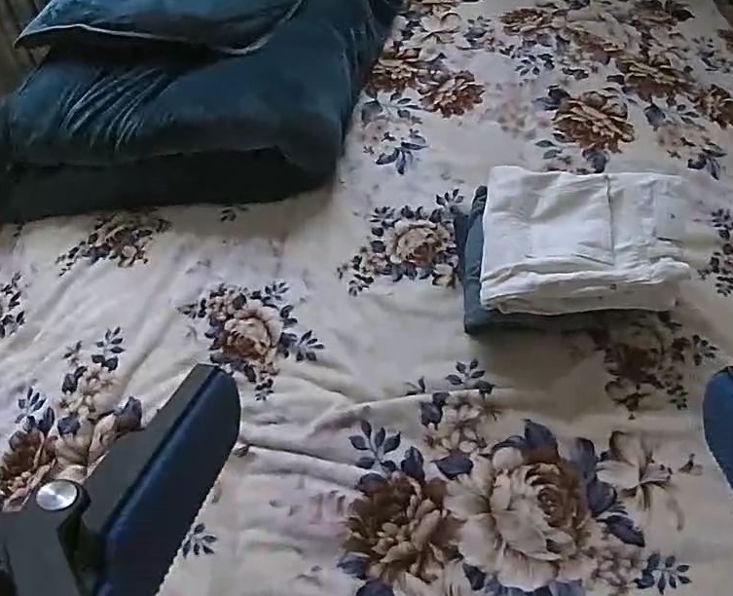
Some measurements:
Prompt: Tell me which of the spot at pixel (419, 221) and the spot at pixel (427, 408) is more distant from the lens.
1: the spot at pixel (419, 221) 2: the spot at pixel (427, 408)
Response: 1

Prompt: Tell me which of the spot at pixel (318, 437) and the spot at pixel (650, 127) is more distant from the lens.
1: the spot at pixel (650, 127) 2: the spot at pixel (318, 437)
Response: 1

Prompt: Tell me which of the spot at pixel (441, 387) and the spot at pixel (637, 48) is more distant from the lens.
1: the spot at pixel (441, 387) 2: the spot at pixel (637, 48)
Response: 2

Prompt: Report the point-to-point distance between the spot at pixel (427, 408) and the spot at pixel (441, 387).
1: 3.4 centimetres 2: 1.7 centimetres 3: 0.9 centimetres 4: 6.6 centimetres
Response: 1

